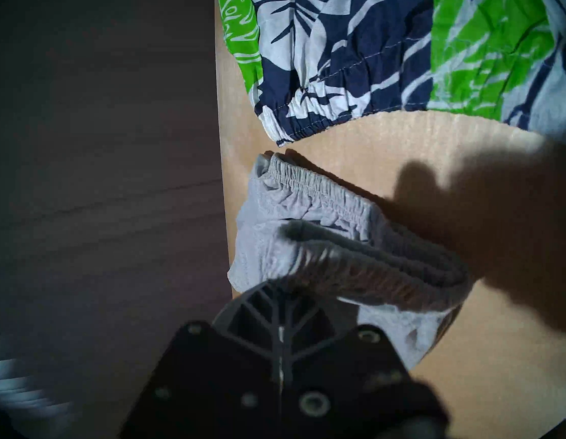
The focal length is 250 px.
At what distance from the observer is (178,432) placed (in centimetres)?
4.3

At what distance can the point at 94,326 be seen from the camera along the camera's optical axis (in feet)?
3.58

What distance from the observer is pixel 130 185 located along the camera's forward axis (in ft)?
2.78

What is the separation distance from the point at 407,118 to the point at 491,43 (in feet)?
0.18

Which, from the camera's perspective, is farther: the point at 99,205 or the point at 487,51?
the point at 99,205

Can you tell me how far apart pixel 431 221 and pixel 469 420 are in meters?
0.13

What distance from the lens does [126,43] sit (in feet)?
1.99

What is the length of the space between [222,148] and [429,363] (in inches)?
14.37

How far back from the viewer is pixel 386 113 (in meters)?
0.12

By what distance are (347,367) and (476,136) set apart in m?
0.10

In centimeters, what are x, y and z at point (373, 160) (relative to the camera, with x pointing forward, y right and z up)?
(14.1, 5.3, 3.4)

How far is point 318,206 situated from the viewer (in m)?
0.18

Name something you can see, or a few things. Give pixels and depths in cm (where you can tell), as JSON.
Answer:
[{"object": "grey shorts", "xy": [311, 216]}, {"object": "navy-white floral shorts", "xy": [383, 43], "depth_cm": 9.6}]

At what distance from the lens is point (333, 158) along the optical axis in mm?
170

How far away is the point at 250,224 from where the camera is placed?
13.50 inches

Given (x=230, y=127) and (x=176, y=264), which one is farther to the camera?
(x=176, y=264)

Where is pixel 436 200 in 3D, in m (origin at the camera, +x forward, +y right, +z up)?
(0.114, 0.074, 0.009)

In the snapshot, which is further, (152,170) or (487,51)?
(152,170)
